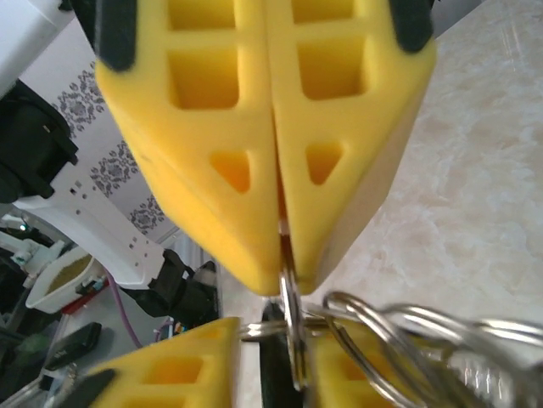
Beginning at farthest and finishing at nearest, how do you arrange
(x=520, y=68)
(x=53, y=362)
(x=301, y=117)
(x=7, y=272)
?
(x=7, y=272) > (x=53, y=362) > (x=520, y=68) > (x=301, y=117)

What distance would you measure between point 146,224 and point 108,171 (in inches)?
6.37

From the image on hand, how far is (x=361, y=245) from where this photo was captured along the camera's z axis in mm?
454

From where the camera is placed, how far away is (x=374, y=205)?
0.06m

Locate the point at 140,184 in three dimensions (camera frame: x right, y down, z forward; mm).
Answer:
(-302, -52, 766)

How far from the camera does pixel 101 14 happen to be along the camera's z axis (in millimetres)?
50

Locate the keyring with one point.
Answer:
(290, 331)

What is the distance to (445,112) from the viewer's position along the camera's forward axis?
20.01 inches

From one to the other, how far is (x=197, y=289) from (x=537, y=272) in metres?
0.45

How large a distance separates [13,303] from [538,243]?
3862 mm

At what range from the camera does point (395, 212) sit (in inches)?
17.83

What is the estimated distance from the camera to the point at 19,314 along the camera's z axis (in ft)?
9.76

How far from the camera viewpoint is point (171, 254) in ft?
1.67

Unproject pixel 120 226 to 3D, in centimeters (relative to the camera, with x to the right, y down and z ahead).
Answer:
(-18.9, 2.4, 41.7)

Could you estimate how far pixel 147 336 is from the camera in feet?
2.07

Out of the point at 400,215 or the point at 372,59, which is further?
the point at 400,215

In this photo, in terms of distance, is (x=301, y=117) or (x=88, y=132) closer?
(x=301, y=117)

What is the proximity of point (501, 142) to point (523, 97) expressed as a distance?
0.260 ft
